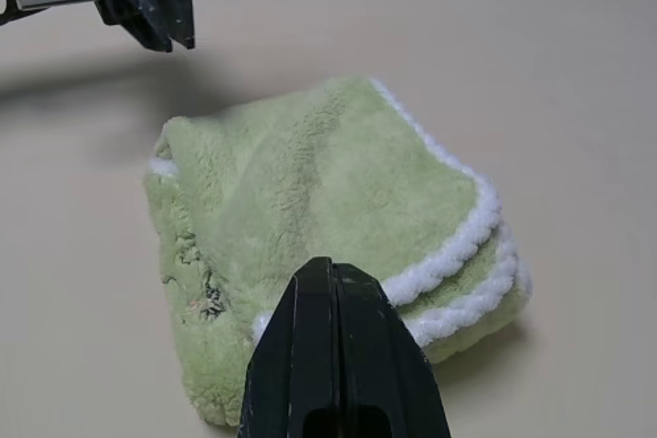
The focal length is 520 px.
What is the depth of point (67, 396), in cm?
19.2
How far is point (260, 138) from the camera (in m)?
0.243
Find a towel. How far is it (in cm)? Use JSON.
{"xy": [269, 184], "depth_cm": 21.1}
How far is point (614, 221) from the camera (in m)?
0.279
